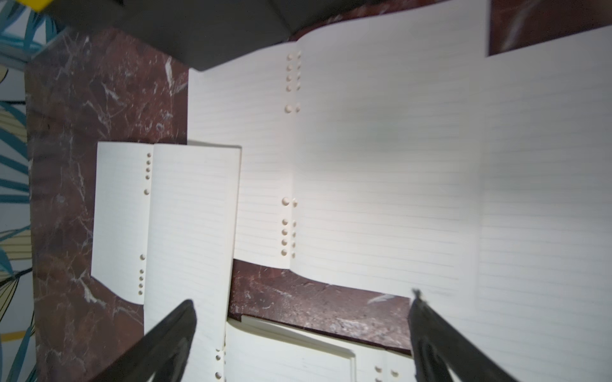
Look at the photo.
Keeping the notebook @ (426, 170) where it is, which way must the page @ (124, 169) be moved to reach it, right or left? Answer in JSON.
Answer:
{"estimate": "right"}
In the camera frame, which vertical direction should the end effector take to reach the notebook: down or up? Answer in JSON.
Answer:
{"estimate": "up"}
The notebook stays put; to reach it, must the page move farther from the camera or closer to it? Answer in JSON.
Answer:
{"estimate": "closer"}
